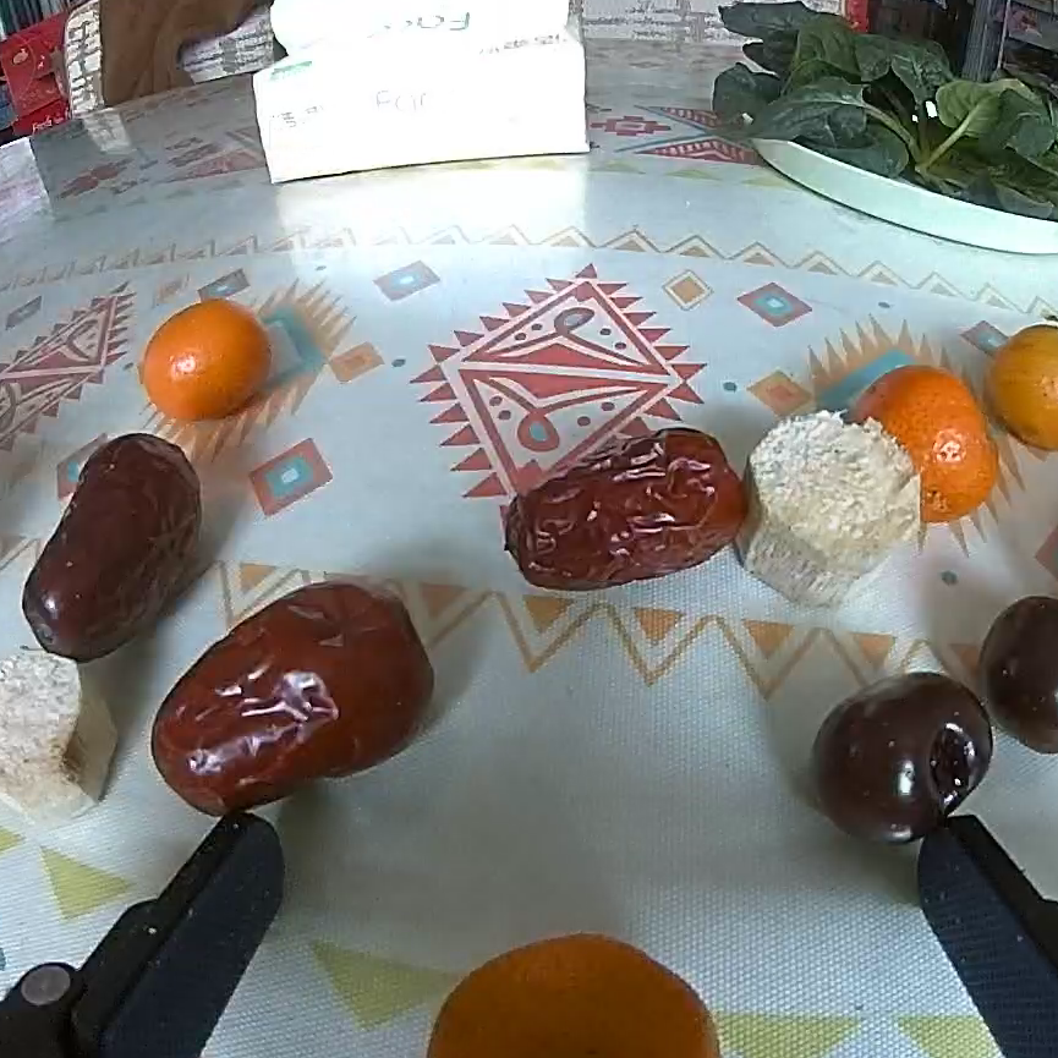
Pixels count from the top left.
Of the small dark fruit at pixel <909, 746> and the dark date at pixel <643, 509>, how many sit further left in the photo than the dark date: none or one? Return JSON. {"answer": "none"}
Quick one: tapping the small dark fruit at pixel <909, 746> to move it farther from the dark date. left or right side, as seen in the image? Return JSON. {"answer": "left"}
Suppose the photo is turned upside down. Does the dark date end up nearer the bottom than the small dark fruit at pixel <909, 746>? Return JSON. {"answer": "yes"}
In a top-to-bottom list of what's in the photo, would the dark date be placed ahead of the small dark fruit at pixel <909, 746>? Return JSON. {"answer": "yes"}
